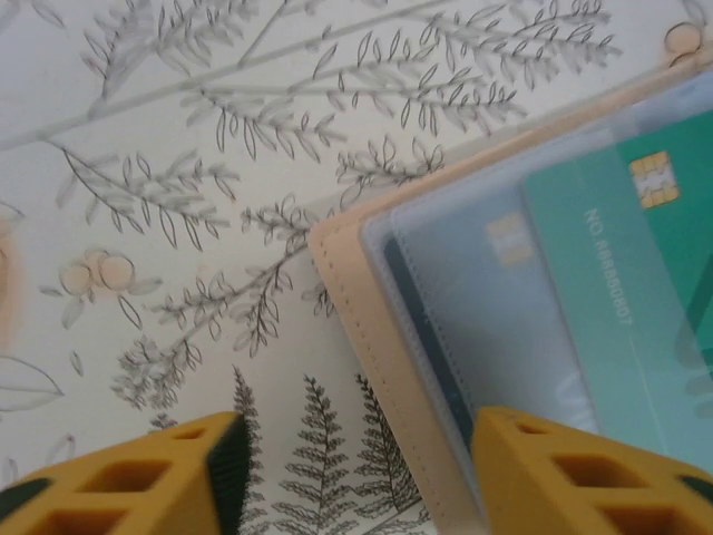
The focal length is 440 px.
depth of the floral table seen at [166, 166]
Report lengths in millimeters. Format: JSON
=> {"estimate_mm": 110}
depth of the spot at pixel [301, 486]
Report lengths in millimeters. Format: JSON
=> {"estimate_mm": 110}
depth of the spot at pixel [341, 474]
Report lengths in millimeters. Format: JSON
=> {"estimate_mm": 110}
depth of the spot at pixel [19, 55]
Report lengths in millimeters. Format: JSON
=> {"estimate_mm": 111}
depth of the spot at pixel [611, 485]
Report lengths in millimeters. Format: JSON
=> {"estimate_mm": 67}
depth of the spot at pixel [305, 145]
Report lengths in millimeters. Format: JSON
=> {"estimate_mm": 109}
